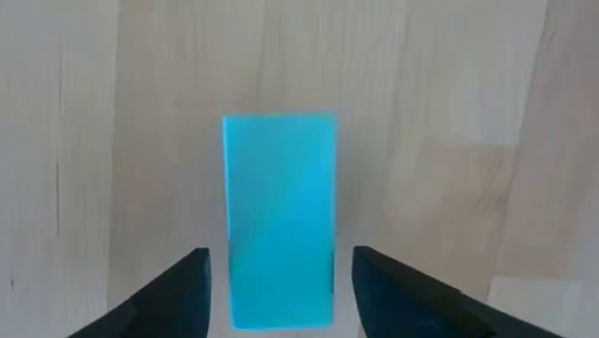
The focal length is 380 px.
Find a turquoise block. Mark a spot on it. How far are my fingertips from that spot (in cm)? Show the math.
Where the fingertips would meet: pixel (282, 270), depth ≈ 10.9 cm
Turquoise block: pixel (278, 146), depth ≈ 9.4 cm
Ahead = object depth - fingertip depth = 9.4 - 10.9 = -1.5 cm
Right of the fingertips ≈ -0.2 cm
Down from the fingertips ≈ -3.3 cm
Total distance = sqrt(ahead^2 + right^2 + down^2) = sqrt((-1.5)^2 + (-0.2)^2 + (-3.3)^2) = 3.6 cm
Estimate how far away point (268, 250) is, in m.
0.097
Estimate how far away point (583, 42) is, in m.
0.121
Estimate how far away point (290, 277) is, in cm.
9.8
